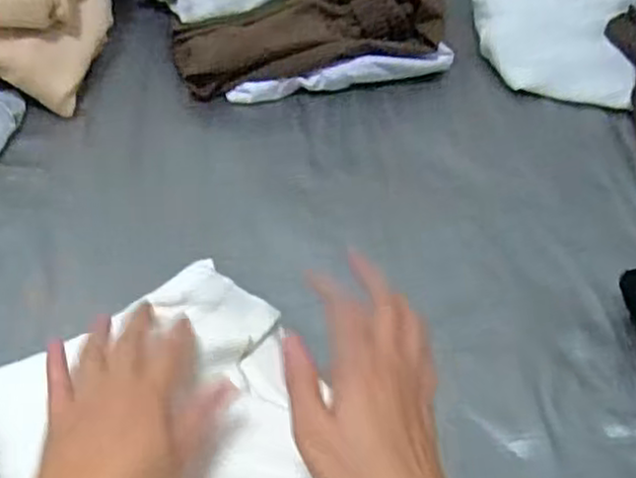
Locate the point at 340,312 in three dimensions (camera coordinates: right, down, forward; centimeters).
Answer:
(1.2, 3.9, 37.8)

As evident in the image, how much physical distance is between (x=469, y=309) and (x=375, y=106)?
0.268m

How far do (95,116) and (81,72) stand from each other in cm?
4.8

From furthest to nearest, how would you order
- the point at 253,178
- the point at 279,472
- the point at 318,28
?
the point at 318,28 → the point at 253,178 → the point at 279,472

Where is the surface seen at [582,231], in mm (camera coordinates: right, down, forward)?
(233, -5, 661)

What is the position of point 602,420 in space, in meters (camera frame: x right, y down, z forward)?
(0.207, 0.133, 0.534)

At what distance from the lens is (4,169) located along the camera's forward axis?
645 millimetres

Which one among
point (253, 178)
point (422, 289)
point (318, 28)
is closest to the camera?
point (422, 289)

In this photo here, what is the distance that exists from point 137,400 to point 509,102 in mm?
560

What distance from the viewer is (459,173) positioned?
0.705 m

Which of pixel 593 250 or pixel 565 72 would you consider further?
pixel 565 72

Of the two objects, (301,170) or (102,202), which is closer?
(102,202)

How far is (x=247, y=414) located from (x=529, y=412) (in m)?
0.214

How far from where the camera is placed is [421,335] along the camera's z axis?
40.3 centimetres

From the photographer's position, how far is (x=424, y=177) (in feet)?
2.286

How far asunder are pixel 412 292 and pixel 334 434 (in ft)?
0.874

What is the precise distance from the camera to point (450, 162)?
716 mm

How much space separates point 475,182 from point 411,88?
0.151 meters

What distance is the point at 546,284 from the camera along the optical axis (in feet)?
2.037

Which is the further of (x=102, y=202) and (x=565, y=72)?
(x=565, y=72)

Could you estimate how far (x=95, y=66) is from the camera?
0.757 meters

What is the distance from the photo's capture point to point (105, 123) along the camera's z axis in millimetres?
701

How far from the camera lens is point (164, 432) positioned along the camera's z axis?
1.204ft
